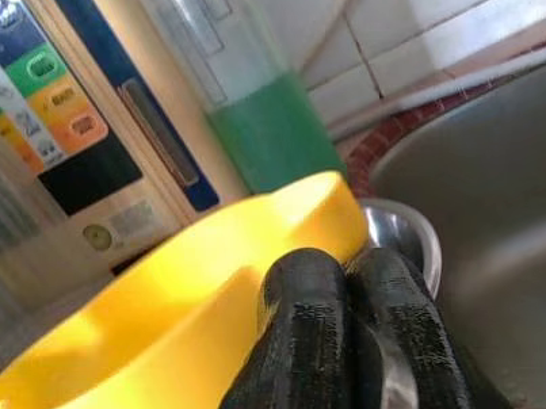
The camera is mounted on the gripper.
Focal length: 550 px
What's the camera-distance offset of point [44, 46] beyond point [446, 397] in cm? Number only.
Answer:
25.6
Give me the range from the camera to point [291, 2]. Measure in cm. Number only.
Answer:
47.1
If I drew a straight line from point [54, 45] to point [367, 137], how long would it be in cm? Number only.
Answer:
22.5
